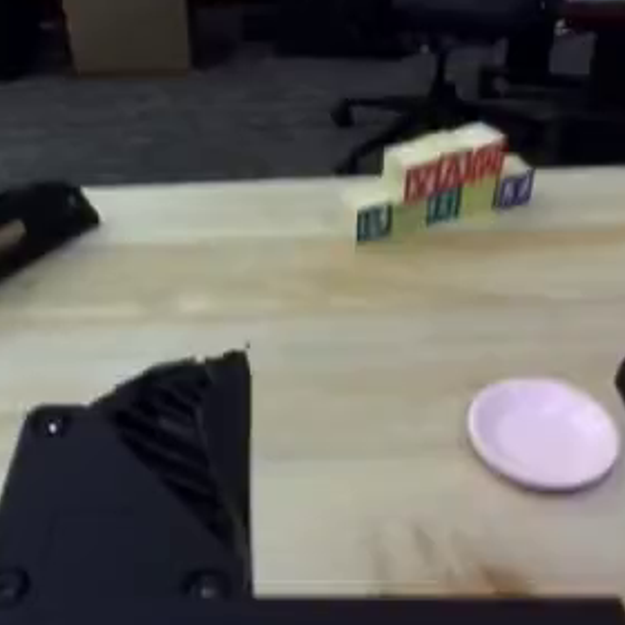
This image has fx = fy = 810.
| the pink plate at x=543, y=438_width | 8.2 cm. |
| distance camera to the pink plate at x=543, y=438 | 44.7 cm. |
